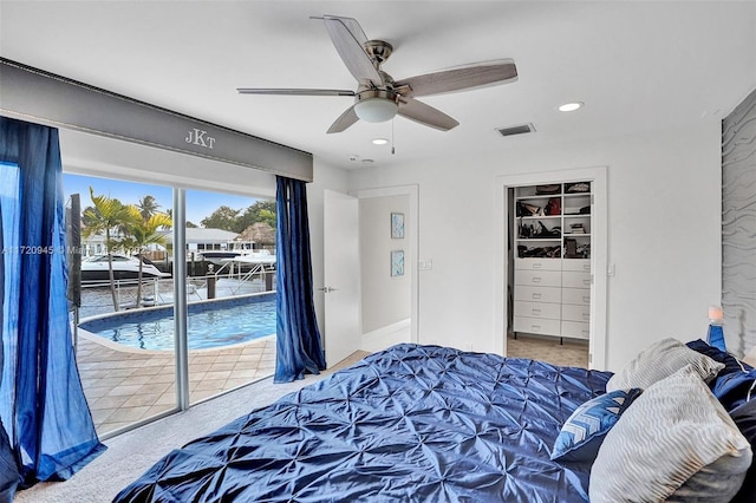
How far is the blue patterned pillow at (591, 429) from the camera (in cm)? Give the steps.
Opposite edges: (551, 459), (642, 390)
Real size ≈ 40.5 cm
Size in the image = sqrt((642 - 551)^2 + (459 - 390)^2) = 114 px
Focal length ≈ 370 px
Distance = focal length * real size / size in the image = 370 * 40.5 / 114 = 131.4 cm
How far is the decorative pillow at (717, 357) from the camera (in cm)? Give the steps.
Opposite edges: (686, 343), (752, 368)
Real size ≈ 33.4 cm
Size in the image = sqrt((752 - 686)^2 + (368 - 343)^2) = 71 px
Distance = focal length * real size / size in the image = 370 * 33.4 / 71 = 174.1 cm
